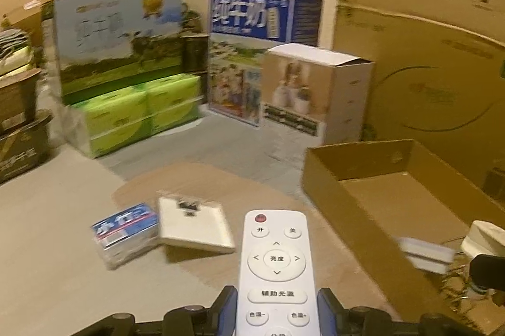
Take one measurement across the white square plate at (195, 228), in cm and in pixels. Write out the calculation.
Physical size ≈ 8.6 cm
Edges: (159, 218), (230, 228)
Size in pixels = √((230 - 159)² + (228 - 218)²) = 72 px
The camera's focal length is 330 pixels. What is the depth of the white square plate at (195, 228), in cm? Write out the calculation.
Distance from the camera = focal length · physical size / size in pixels = 330 · 8.6 / 72 = 39.4 cm
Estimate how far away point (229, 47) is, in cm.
60.8
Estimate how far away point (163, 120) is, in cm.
60.6
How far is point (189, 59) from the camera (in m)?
0.689
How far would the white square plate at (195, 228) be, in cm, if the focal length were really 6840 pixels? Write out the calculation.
Distance from the camera = focal length · physical size / size in pixels = 6840 · 8.6 / 72 = 817.0 cm
